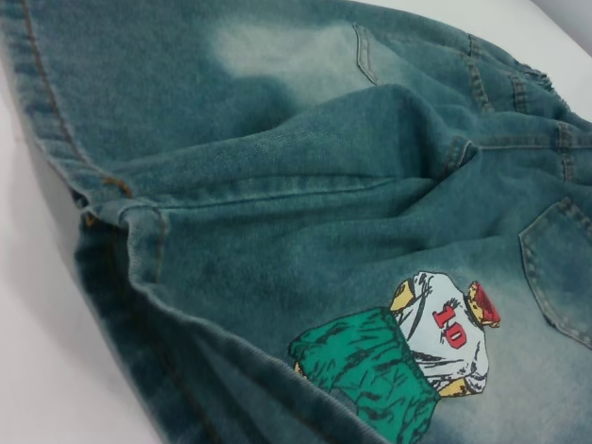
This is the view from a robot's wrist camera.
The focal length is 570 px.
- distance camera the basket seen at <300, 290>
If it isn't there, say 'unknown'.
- unknown
